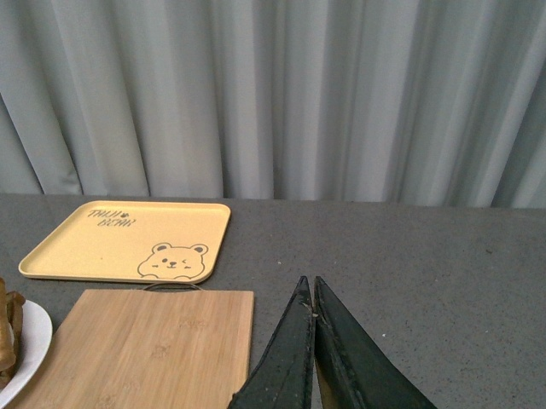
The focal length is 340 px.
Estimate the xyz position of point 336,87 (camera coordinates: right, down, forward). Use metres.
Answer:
(0.118, -0.228, 0.637)

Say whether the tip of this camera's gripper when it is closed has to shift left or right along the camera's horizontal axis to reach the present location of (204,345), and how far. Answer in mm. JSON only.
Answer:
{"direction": "left", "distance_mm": 88}

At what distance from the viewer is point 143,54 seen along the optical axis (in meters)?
0.59

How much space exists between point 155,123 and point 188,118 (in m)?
0.07

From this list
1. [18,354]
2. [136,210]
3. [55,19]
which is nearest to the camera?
[18,354]

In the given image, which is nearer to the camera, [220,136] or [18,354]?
[18,354]

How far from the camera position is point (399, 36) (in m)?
0.57

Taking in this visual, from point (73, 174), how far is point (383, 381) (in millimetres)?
809

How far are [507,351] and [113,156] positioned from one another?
0.71 meters

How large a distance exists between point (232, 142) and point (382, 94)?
0.992 feet

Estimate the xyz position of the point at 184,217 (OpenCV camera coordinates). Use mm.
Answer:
(-174, 18, 667)

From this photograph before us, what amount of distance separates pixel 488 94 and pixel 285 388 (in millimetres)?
729

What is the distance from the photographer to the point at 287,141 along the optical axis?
70.0 centimetres

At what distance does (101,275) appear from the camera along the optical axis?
50.9 centimetres

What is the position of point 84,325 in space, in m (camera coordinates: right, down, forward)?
(-0.236, 0.146, 0.419)

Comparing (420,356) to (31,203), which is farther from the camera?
(31,203)

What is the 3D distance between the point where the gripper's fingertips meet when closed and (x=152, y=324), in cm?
37.7

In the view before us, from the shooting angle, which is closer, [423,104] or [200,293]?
[200,293]

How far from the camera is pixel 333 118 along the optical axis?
0.67 metres

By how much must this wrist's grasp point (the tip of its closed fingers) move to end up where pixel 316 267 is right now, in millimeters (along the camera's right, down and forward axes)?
(59, 70, 436)

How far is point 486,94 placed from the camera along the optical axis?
0.62m

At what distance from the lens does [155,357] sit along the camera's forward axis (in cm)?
37.9

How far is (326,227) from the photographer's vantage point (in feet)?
2.10

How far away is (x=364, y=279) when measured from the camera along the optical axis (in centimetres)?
51.0

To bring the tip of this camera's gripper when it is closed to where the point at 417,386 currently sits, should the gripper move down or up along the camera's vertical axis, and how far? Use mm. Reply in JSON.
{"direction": "down", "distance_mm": 169}

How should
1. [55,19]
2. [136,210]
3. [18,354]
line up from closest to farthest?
[18,354] → [55,19] → [136,210]

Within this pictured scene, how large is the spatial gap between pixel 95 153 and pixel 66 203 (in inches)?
5.52
